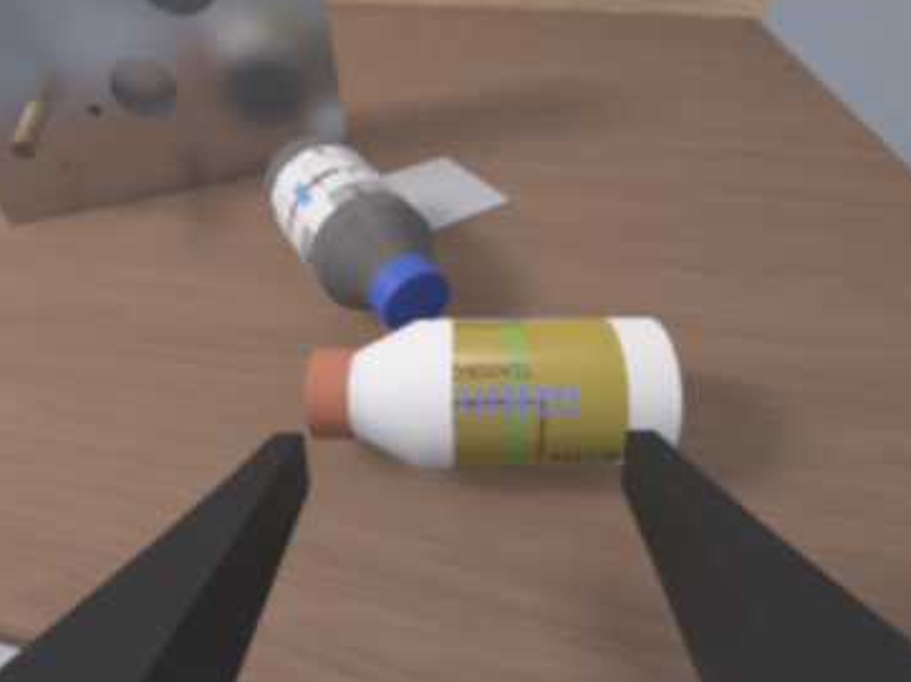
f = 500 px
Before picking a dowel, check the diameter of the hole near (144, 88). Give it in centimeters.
~3.2 centimeters.
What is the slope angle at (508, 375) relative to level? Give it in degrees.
~27°.
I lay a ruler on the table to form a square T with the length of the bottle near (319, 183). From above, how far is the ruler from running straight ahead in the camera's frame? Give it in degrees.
~58°.
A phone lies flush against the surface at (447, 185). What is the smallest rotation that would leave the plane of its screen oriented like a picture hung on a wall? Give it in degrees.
~90°.
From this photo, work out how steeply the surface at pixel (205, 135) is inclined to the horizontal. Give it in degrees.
~90°.
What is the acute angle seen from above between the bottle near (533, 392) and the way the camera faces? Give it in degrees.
~90°.
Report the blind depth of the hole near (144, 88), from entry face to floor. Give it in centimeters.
~2.3 centimeters.
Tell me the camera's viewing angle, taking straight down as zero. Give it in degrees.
~44°.
